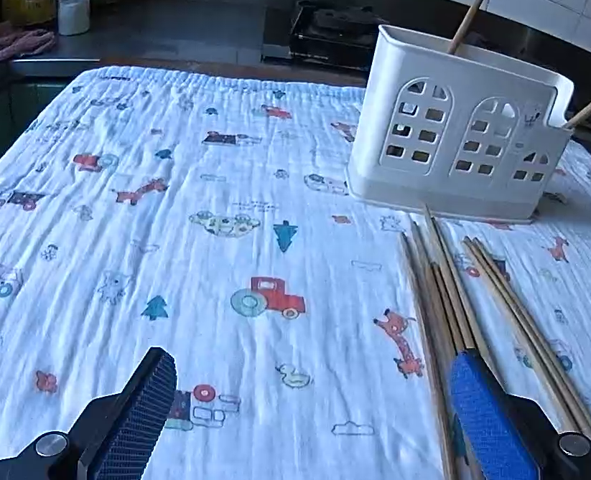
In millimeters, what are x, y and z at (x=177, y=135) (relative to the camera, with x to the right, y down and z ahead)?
(-118, -104, 422)

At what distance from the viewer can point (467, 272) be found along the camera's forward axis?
1.057ft

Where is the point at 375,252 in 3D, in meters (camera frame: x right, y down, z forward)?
(0.059, 0.010, 0.325)

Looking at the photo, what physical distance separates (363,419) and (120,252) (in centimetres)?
18.9

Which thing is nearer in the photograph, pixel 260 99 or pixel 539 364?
pixel 539 364

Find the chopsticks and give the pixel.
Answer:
(460, 343)

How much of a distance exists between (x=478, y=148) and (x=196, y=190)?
23.6 centimetres

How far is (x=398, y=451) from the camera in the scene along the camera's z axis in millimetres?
207

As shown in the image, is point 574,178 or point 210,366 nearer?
point 210,366

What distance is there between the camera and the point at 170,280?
0.274 meters

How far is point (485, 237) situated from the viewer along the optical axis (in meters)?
0.362

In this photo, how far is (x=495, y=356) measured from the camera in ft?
0.862

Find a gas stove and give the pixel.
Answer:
[331, 24]

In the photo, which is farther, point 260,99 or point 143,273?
point 260,99

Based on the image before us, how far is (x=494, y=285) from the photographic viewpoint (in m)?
0.309

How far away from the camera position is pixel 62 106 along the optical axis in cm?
44.3

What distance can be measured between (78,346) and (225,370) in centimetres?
8.5

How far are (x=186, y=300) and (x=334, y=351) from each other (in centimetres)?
9.5

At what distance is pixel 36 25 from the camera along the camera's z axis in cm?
69.1
